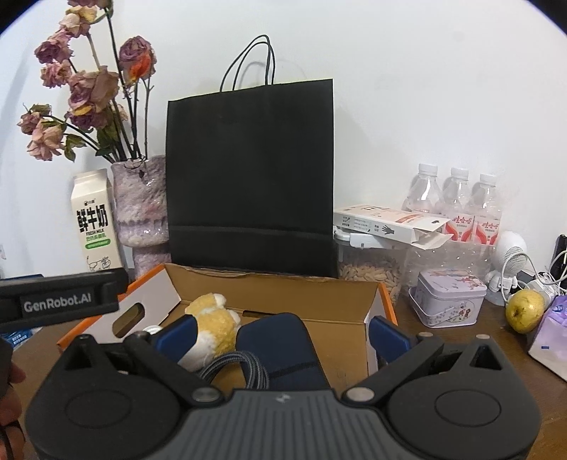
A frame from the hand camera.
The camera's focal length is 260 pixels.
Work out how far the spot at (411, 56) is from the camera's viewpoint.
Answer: ~31.4 cm
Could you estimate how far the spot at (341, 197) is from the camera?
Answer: ~43.5 cm
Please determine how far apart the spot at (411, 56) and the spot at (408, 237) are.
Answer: ~32.8 cm
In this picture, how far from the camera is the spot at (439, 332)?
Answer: ~32.2 cm
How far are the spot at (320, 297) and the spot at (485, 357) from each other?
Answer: ~28.3 cm
